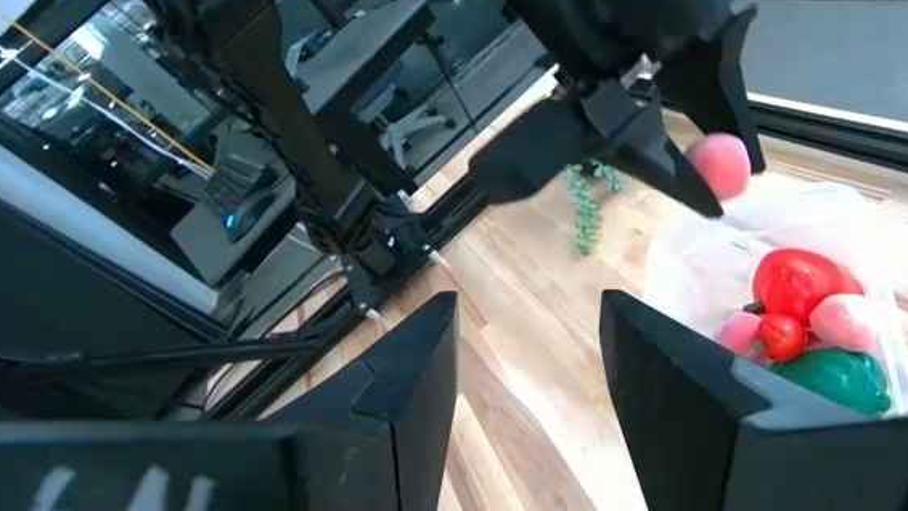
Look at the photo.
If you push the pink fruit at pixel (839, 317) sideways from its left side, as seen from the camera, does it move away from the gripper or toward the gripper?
Away from the gripper.
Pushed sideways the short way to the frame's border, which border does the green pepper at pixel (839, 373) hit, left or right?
Right.
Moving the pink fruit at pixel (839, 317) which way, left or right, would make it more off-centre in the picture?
Right.
